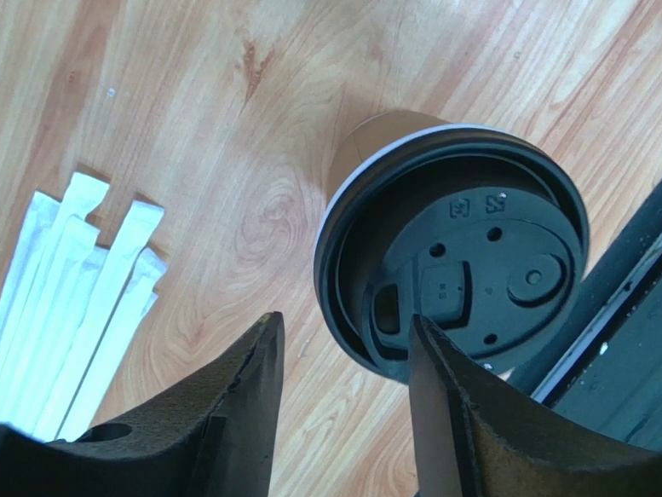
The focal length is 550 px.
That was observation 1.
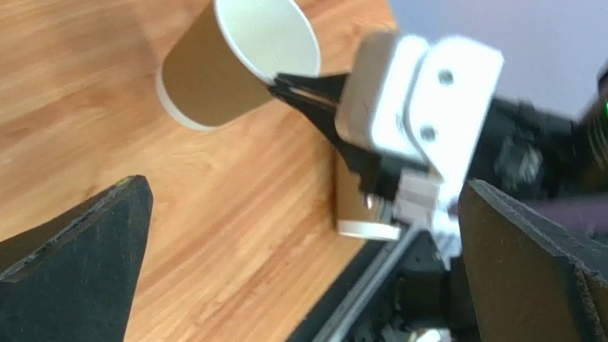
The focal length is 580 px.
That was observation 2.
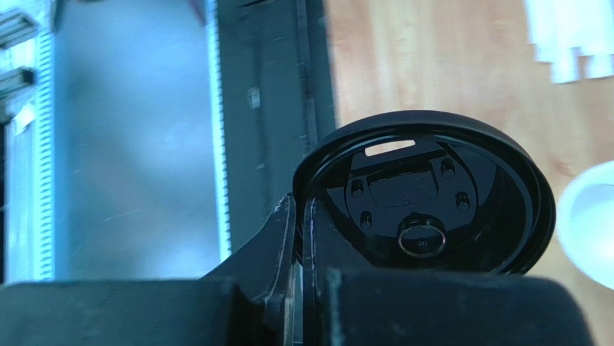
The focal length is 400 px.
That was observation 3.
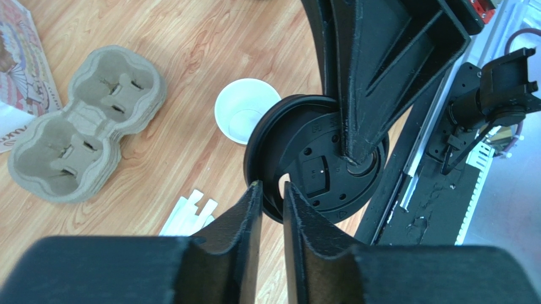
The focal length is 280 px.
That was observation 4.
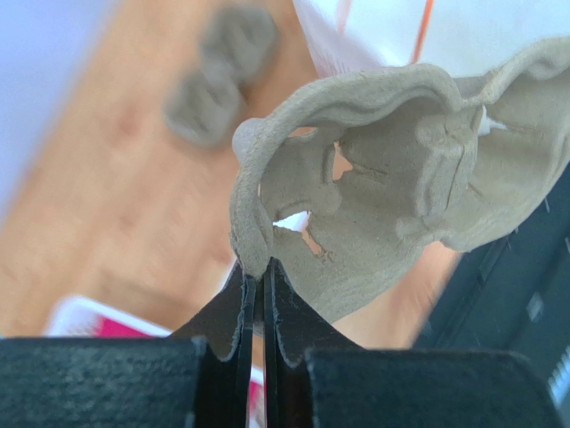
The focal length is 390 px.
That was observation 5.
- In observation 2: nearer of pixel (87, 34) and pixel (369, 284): Pixel (87, 34).
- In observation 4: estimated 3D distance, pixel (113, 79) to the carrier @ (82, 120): 8.0 cm.
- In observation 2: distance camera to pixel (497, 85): 80.5 cm.
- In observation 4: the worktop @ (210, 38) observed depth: 46.4 cm.
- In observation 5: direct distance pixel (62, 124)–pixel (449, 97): 73.2 cm.
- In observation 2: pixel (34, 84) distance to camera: 38.7 cm.
